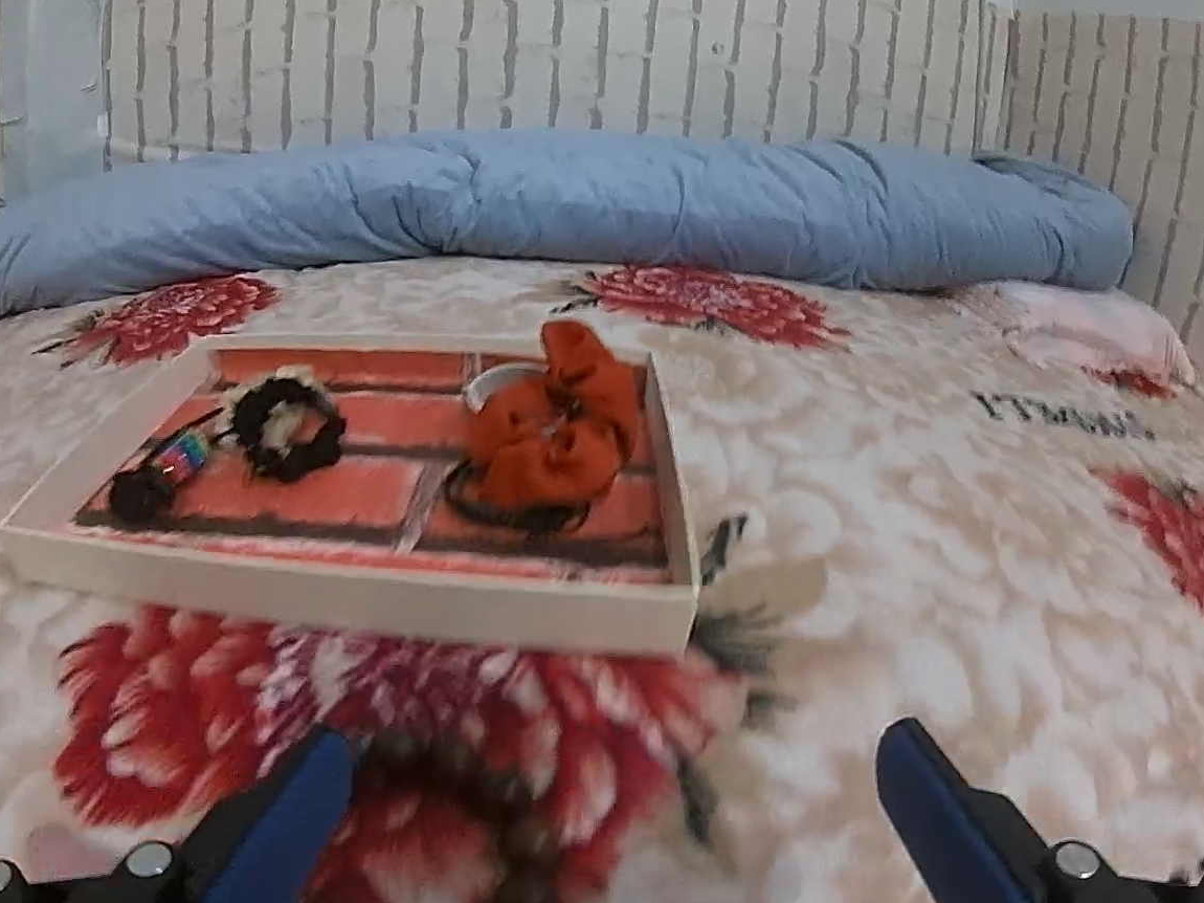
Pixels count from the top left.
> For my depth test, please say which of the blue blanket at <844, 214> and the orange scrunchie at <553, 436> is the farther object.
The blue blanket
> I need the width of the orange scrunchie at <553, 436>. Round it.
9 cm
